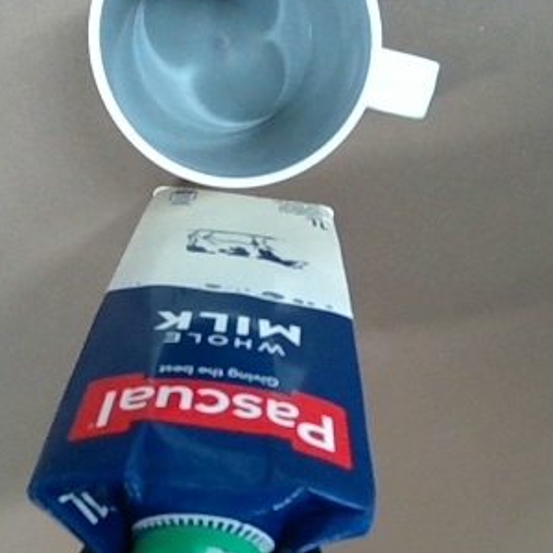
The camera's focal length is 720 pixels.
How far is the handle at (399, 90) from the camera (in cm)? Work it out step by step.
Actual size ≈ 1.7 cm
Endpoints: (394, 112), (408, 55)
Size in the image = √((408 − 394)² + (112 − 55)²) = 59 px
Distance from the camera = focal length × actual size ÷ size in the image = 720 × 1.7 ÷ 59 = 20.7 cm
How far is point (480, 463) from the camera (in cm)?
37.4
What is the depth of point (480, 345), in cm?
34.8
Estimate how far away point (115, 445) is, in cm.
13.4
